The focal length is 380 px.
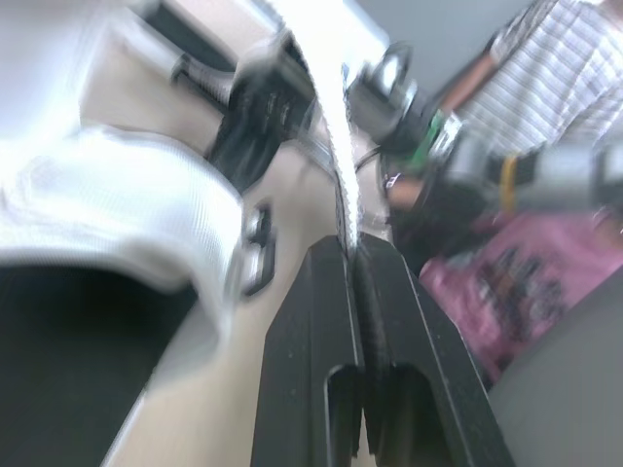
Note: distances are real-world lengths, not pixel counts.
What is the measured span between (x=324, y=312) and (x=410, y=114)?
29.2 centimetres

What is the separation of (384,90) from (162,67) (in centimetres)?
17.0

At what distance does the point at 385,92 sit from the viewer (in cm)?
29.3

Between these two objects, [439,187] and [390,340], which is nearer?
[390,340]

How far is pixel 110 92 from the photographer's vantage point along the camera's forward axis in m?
0.23

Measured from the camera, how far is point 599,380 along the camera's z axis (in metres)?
0.20

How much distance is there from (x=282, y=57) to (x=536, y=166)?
248mm

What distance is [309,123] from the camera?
0.24m

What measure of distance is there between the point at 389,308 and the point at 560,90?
143.2 centimetres

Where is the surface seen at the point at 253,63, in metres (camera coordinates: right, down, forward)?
(-0.035, -0.099, 0.227)

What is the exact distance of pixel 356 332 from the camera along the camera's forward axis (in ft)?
0.20

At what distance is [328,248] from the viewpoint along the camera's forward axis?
8.0cm

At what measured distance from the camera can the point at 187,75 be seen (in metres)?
0.28

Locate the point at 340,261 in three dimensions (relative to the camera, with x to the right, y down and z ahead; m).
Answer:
(0.005, 0.006, 0.075)

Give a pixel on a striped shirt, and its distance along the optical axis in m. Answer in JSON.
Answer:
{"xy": [555, 68], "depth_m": 1.201}

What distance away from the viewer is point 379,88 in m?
0.29

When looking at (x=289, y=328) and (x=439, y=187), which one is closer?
(x=289, y=328)

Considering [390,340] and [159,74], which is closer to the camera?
[390,340]
